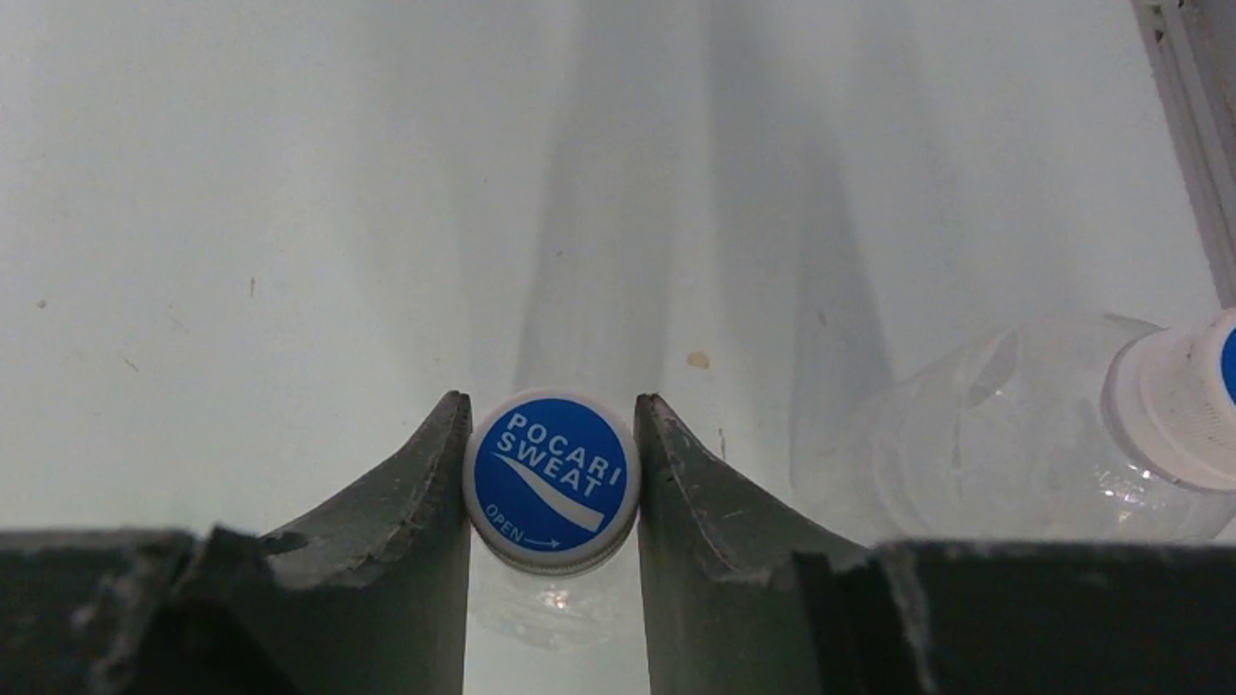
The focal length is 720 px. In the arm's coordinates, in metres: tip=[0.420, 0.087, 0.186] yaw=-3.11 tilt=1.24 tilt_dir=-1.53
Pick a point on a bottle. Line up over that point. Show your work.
Bottle: pixel (1074, 432)
Spot straight below the gripper: (573, 510)
Error right in the picture ~ 0.110 m
Error up in the picture ~ -0.004 m
Picture right, in the arm's axes = (cos(yaw), sin(yaw)) = (cos(-3.11), sin(-3.11)) = (-1.000, -0.032)
Picture up, in the arm's axes = (-sin(yaw), cos(yaw)) = (0.032, -1.000)
Move = error right * picture right + error up * picture up = 0.110 * (-1.000, -0.032) + (-0.004) * (0.032, -1.000) = (-0.110, 0.000) m
Target = tip + move = (0.420, 0.087) + (-0.110, 0.000) = (0.310, 0.087) m
Length of the move = sqrt((-0.110)**2 + 0.000**2) = 0.110 m
Lined up to begin with (within 0.02 m)? 0.110 >= 0.02, so no
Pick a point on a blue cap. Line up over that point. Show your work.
Blue cap: pixel (551, 454)
Spot straight below the gripper: (573, 510)
Error right in the picture ~ 0.000 m
Error up in the picture ~ -0.015 m, ignoring height (the point only appears above the landing spot because of the viewpoint)
Picture right, in the arm's axes = (cos(yaw), sin(yaw)) = (cos(-3.11), sin(-3.11)) = (-1.000, -0.032)
Picture up, in the arm's axes = (-sin(yaw), cos(yaw)) = (0.032, -1.000)
Move = error right * picture right + error up * picture up = 0.000 * (-1.000, -0.032) + (-0.015) * (0.032, -1.000) = (0.000, 0.015) m
Target = tip + move = (0.420, 0.087) + (0.000, 0.015) = (0.420, 0.102) m
Length of the move = sqrt(0.000**2 + 0.015**2) = 0.015 m
Lined up to begin with (within 0.02 m)? 0.015 < 0.02, so yes
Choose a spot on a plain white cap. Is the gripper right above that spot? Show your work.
Plain white cap: pixel (1178, 417)
Spot straight below the gripper: (573, 510)
Error right in the picture ~ 0.111 m
Error up in the picture ~ -0.008 m, ignoring height (the point only appears above the landing spot because of the viewpoint)
Picture right, in the arm's axes = (cos(yaw), sin(yaw)) = (cos(-3.11), sin(-3.11)) = (-1.000, -0.032)
Picture up, in the arm's axes = (-sin(yaw), cos(yaw)) = (0.032, -1.000)
Move = error right * picture right + error up * picture up = 0.111 * (-1.000, -0.032) + (-0.008) * (0.032, -1.000) = (-0.111, 0.004) m
Target = tip + move = (0.420, 0.087) + (-0.111, 0.004) = (0.309, 0.091) m
Length of the move = sqrt((-0.111)**2 + 0.004**2) = 0.111 m
Lined up (within 0.02 m)? 0.111 >= 0.02, so no
